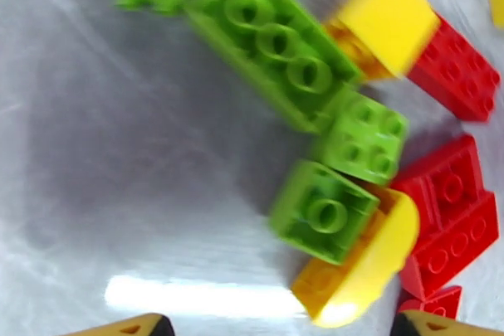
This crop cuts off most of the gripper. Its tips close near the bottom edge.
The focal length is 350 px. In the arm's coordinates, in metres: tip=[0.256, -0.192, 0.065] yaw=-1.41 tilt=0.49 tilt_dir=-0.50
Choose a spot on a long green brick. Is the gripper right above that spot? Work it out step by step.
Long green brick: pixel (274, 44)
Spot straight below the gripper: (246, 256)
Gap right in the image: about 0.008 m
Gap up in the image: about 0.087 m
Image right, in the arm's axes = (cos(yaw), sin(yaw)) = (cos(-1.41), sin(-1.41)) = (0.160, -0.987)
Image up, in the arm's axes = (-sin(yaw), cos(yaw)) = (0.987, 0.160)
Move = gap right * image right + gap up * image up = 0.008 * (0.160, -0.987) + 0.087 * (0.987, 0.160) = (0.087, 0.006) m
Target = tip + move = (0.256, -0.192) + (0.087, 0.006) = (0.343, -0.186) m
Distance to move = sqrt(0.087^2 + 0.006^2) = 0.087 m
Lined up (within 0.02 m)? 0.087 >= 0.02, so no
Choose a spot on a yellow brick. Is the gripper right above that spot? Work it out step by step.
Yellow brick: pixel (361, 264)
Spot straight below the gripper: (246, 256)
Gap right in the image: about 0.039 m
Gap up in the image: about 0.004 m
Image right, in the arm's axes = (cos(yaw), sin(yaw)) = (cos(-1.41), sin(-1.41)) = (0.160, -0.987)
Image up, in the arm's axes = (-sin(yaw), cos(yaw)) = (0.987, 0.160)
Move = gap right * image right + gap up * image up = 0.039 * (0.160, -0.987) + 0.004 * (0.987, 0.160) = (0.010, -0.038) m
Target = tip + move = (0.256, -0.192) + (0.010, -0.038) = (0.266, -0.230) m
Distance to move = sqrt(0.010^2 + (-0.038)^2) = 0.039 m
Lined up (within 0.02 m)? 0.039 >= 0.02, so no
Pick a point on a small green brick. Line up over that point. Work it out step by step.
Small green brick: pixel (324, 210)
Spot straight below the gripper: (246, 256)
Gap right in the image: about 0.028 m
Gap up in the image: about 0.024 m
Image right, in the arm's axes = (cos(yaw), sin(yaw)) = (cos(-1.41), sin(-1.41)) = (0.160, -0.987)
Image up, in the arm's axes = (-sin(yaw), cos(yaw)) = (0.987, 0.160)
Move = gap right * image right + gap up * image up = 0.028 * (0.160, -0.987) + 0.024 * (0.987, 0.160) = (0.028, -0.024) m
Target = tip + move = (0.256, -0.192) + (0.028, -0.024) = (0.284, -0.216) m
Distance to move = sqrt(0.028^2 + (-0.024)^2) = 0.037 m
Lined up before moving (within 0.02 m)? 0.037 >= 0.02, so no
